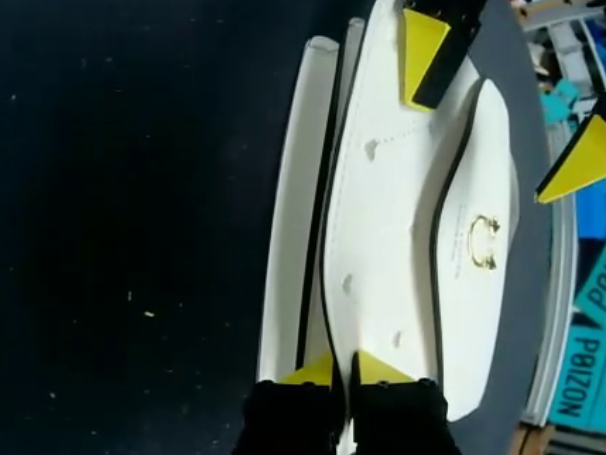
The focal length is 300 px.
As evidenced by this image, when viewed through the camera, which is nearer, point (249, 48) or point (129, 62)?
point (129, 62)

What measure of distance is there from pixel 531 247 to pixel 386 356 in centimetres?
33.4

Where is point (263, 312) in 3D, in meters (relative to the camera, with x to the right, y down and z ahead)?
(-0.017, 0.036, 0.123)

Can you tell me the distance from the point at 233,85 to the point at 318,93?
0.145 ft

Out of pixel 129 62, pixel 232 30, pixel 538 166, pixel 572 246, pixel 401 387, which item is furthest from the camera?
pixel 572 246

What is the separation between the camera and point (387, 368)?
87 mm

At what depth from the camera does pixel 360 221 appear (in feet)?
0.340

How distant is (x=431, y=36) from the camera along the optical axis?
0.095m

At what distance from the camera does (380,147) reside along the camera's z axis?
10.6cm

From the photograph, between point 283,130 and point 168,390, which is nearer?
point 168,390

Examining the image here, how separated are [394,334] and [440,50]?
0.387 feet

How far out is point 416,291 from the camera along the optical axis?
117 millimetres

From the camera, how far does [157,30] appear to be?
99mm

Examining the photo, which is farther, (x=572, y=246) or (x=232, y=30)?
(x=572, y=246)

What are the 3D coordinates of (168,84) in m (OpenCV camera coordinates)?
(-0.057, -0.058, 0.104)

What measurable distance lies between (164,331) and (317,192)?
0.089 meters

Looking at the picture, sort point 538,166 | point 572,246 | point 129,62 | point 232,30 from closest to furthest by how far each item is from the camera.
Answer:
point 129,62 → point 232,30 → point 538,166 → point 572,246

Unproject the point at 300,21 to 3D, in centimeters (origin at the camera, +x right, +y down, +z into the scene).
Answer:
(-0.6, -11.2, 13.6)

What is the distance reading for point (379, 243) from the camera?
108mm

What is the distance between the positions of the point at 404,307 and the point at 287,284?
0.051 m

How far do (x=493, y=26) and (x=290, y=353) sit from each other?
0.489 metres

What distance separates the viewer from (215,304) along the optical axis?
0.113 meters

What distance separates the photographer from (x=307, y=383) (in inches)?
3.14
